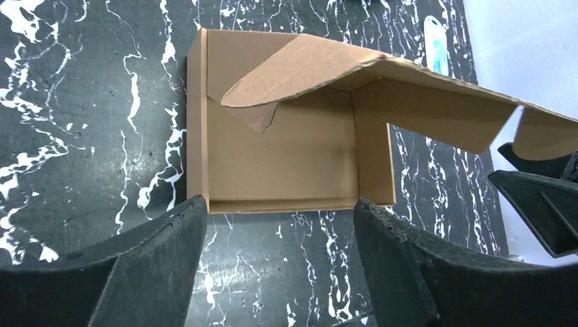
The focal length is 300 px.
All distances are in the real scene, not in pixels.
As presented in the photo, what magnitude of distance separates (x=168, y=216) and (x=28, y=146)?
0.741 feet

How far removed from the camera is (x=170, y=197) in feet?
1.00

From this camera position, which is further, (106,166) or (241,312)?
(241,312)

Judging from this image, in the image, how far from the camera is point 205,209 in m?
0.15

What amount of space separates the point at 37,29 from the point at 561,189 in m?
0.47

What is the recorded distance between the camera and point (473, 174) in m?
0.63

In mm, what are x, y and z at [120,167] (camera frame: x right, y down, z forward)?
(-158, 1, 284)

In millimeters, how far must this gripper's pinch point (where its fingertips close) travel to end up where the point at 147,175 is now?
199

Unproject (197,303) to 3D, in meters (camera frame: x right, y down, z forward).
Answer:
(-0.089, 0.141, 0.302)

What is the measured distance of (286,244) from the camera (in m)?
0.37

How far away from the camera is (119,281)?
0.232ft

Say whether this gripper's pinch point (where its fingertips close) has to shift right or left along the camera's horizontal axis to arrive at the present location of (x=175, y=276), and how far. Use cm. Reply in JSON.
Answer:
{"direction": "left", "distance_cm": 3.7}

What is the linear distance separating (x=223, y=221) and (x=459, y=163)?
520 mm

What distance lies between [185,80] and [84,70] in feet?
0.31

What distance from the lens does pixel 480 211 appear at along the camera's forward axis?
62.7 centimetres

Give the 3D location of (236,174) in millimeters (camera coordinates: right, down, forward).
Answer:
(-55, 9, 345)

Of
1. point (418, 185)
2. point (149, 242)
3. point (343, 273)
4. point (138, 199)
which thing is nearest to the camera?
point (149, 242)

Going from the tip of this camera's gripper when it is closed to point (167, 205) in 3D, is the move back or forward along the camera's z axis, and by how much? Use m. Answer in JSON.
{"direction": "forward", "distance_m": 0.152}

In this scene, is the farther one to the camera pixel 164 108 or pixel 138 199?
pixel 164 108

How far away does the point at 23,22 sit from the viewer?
0.26m

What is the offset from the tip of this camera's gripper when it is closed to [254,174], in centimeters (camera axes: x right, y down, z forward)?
(-3.3, -0.8, 20.7)

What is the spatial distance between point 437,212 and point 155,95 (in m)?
0.51

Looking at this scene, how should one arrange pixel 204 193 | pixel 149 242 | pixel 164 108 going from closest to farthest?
1. pixel 149 242
2. pixel 204 193
3. pixel 164 108

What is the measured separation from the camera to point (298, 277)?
1.208 feet

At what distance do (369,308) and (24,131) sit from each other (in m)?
0.45

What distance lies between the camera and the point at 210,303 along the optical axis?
0.31 metres
